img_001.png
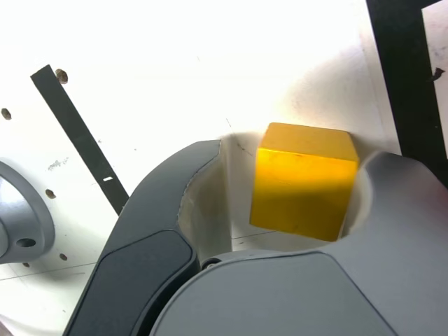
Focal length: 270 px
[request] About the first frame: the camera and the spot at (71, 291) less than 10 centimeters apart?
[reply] no
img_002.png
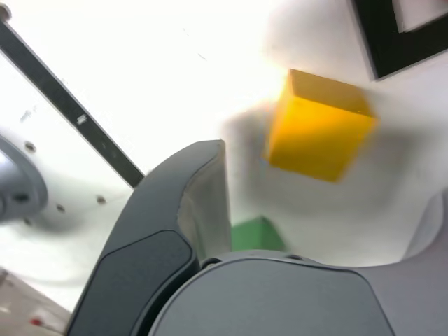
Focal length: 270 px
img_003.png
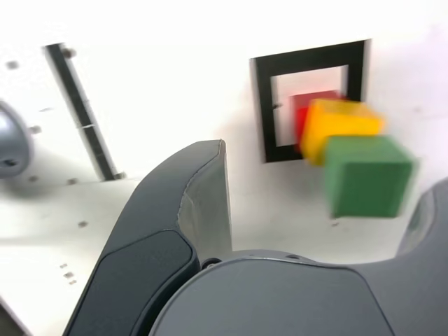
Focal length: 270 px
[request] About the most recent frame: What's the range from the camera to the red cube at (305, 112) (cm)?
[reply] It's about 22.1 centimeters away.
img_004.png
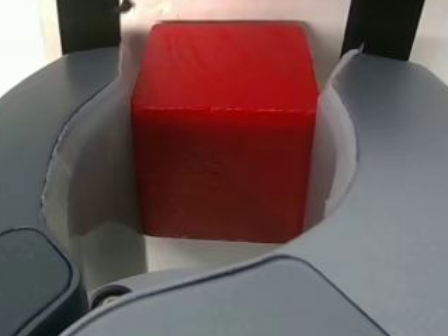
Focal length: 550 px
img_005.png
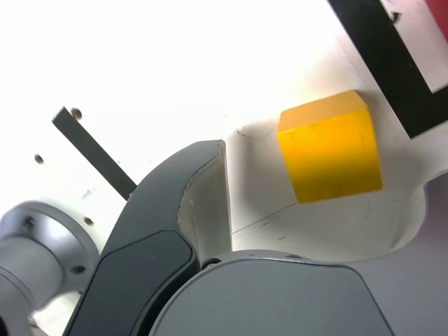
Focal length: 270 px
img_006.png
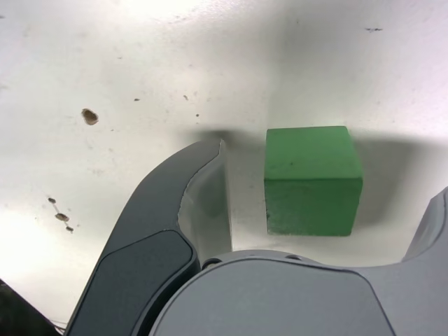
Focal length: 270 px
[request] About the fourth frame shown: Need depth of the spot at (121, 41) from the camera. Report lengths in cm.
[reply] It's roughly 15.3 centimeters from the lens.
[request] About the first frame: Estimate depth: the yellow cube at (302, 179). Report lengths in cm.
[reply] Approximately 10.9 centimeters.
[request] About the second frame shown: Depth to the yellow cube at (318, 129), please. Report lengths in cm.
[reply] 12.8 centimeters from the camera.
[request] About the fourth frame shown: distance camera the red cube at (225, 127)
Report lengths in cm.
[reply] About 11.5 centimeters.
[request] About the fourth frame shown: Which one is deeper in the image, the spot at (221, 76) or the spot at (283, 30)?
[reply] I think the spot at (283, 30).
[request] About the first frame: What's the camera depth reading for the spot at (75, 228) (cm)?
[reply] Maybe 22.9 centimeters.
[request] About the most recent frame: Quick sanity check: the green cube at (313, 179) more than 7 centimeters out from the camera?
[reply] yes
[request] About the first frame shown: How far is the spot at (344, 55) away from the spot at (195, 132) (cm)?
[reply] approx 8.7 centimeters
